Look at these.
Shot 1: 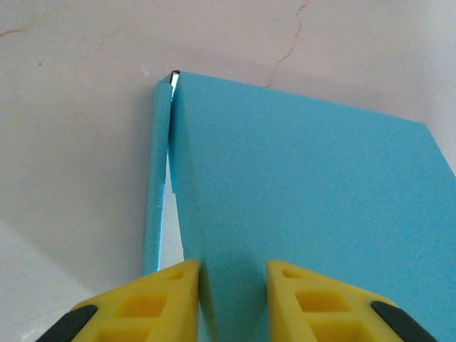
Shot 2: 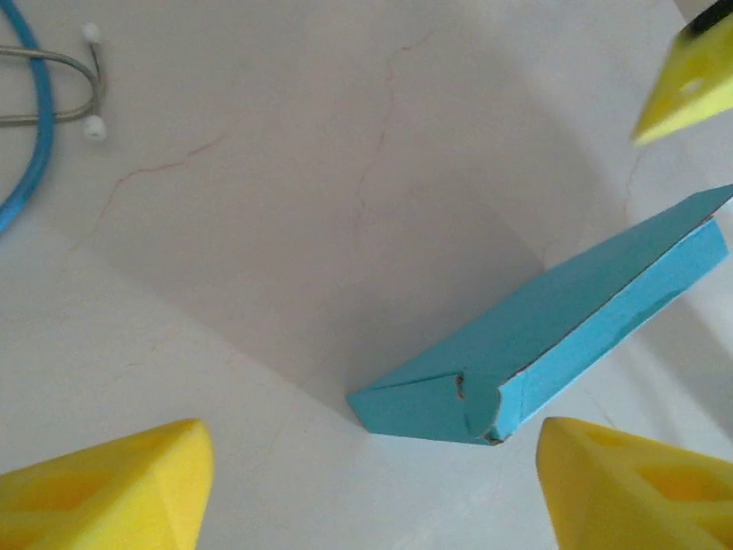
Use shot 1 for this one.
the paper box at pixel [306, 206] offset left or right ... Right: 3 cm.
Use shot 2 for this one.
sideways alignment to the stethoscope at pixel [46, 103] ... Left: 19 cm.
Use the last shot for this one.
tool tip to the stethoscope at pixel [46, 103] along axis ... 21 cm.
